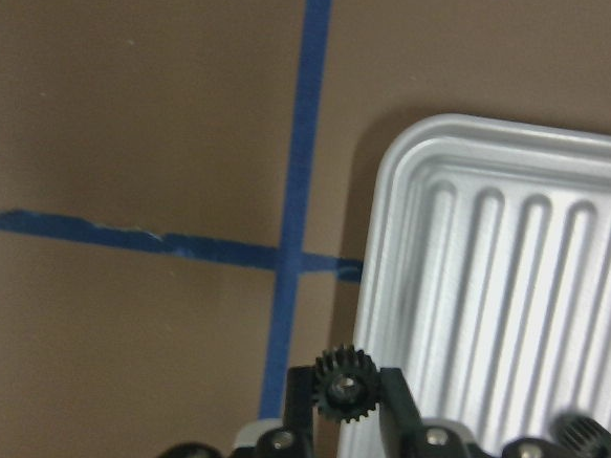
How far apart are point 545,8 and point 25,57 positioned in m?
0.20

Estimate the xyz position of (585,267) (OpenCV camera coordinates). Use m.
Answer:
(0.120, 0.017, 0.208)

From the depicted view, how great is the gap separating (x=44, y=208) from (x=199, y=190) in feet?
0.21

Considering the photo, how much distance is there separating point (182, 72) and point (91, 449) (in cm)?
16.9

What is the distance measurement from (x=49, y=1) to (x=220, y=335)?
0.15 metres

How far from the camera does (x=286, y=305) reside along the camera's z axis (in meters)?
0.21

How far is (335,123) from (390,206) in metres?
0.04

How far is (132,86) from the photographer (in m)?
0.19

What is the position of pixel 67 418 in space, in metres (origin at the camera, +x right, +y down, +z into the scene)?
(-0.105, 0.084, 0.216)

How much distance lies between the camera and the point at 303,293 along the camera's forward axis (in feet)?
0.68

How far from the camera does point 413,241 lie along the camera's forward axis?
204mm

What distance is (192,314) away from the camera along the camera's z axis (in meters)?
0.21

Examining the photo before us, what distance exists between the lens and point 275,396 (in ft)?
0.71

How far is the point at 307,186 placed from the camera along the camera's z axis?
0.655 ft

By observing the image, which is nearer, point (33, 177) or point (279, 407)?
point (33, 177)

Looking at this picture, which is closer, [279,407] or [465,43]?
[465,43]

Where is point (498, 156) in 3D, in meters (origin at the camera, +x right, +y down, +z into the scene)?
(0.079, -0.029, 0.198)

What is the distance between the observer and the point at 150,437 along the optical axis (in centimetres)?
21.8

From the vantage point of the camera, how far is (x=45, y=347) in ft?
0.69
